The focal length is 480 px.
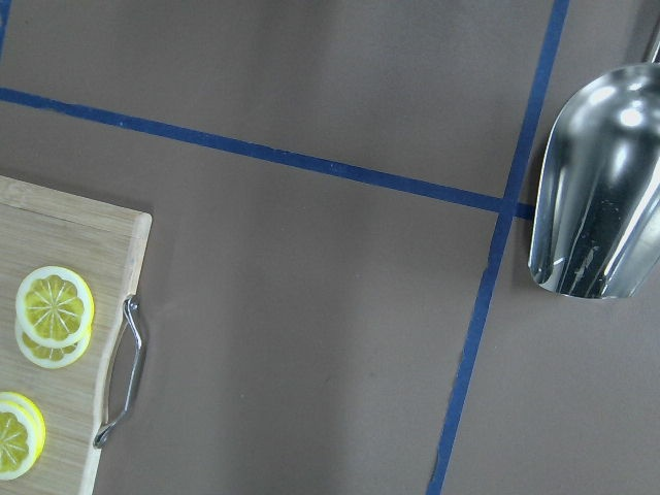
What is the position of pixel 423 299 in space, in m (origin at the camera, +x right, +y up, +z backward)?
(0.065, -0.038, -0.339)

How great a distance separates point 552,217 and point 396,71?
0.475 ft

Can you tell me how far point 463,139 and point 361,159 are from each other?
0.236ft

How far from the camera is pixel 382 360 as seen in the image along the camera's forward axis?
13.54 inches

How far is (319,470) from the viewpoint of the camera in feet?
1.15

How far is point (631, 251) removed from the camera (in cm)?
30.4

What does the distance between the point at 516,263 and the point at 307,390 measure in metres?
0.17

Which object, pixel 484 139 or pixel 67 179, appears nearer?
pixel 484 139

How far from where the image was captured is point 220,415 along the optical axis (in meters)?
0.36

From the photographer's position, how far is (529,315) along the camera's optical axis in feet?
1.09

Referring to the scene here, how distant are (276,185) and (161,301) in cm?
12.4

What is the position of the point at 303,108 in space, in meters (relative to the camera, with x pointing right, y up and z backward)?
(-0.020, 0.099, -0.343)

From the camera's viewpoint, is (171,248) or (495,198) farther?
(171,248)

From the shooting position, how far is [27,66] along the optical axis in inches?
14.35

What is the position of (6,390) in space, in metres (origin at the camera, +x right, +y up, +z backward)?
(-0.244, -0.108, -0.356)

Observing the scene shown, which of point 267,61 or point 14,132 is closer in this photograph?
point 267,61

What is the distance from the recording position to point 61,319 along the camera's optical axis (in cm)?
34.2

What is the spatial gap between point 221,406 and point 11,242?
197 mm

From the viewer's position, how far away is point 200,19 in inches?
13.71

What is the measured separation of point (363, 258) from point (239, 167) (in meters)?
0.11

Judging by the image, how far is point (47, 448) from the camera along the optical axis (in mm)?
355
